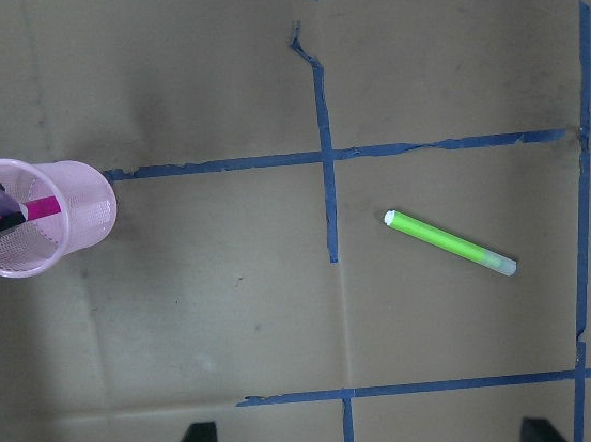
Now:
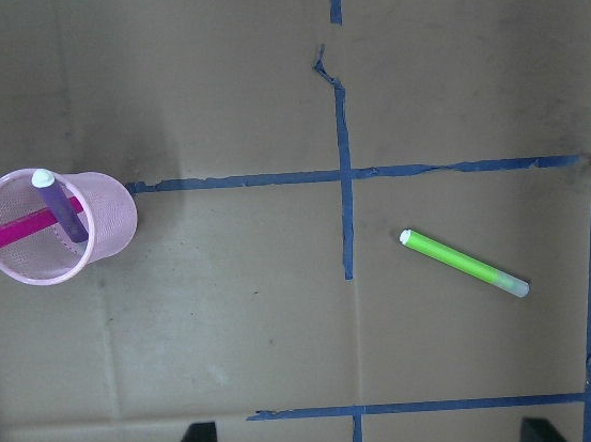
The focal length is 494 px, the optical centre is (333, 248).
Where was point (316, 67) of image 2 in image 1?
[293, 45]
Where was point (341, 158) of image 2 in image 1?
[322, 139]
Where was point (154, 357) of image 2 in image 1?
[140, 346]
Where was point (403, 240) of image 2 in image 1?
[387, 221]
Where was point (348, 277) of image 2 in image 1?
[333, 260]
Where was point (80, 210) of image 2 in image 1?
[56, 202]
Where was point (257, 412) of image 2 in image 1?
[246, 398]
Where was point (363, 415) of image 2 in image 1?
[353, 398]
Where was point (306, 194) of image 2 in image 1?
[287, 177]
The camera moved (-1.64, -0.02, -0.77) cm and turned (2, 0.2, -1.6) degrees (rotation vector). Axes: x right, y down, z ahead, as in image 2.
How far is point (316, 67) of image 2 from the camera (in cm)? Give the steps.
Match in image 1: (293, 45)
Lens distortion: small
Corrected for the turn = (293, 45) rotated by (-2, -0.2, 1.6) degrees = (297, 64)
Parallax in x = 297 − 316 = -19 px
Pixels from centre = 297 − 333 = -36 px
Depth = (focal length × move right − pixels from centre × move ahead) / parallax = (494 × (-1.64) − (-36) × (-0.77)) / (-19) = (-810.16 − 27.72) / (-19) = -837.88 / (-19) = 44.1 cm
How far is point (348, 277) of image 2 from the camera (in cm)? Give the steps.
Match in image 1: (333, 260)
Lens distortion: small
Corrected for the turn = (333, 260) rotated by (-2, -0.2, 1.6) degrees = (331, 277)
Parallax in x = 331 − 348 = -17 px
Pixels from centre = 331 − 333 = -2 px
Depth = (focal length × move right − pixels from centre × move ahead) / parallax = (494 × (-1.64) − (-2) × (-0.77)) / (-17) = (-810.16 − 1.54) / (-17) = -811.7 / (-17) = 47.7 cm
